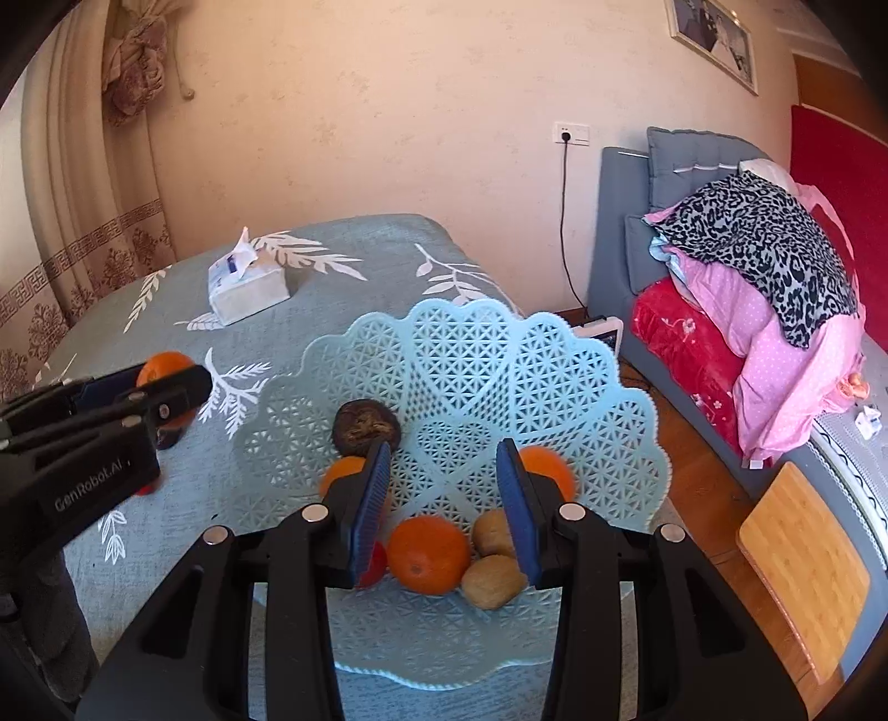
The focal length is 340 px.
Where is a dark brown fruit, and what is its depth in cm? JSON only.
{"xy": [362, 421], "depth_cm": 19.4}
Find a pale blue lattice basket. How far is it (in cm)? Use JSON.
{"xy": [470, 376], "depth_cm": 23.3}
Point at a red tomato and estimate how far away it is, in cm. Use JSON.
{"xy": [377, 572], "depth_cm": 13.3}
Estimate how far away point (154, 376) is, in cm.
11.9
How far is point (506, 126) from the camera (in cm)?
101.4
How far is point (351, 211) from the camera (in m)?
1.069
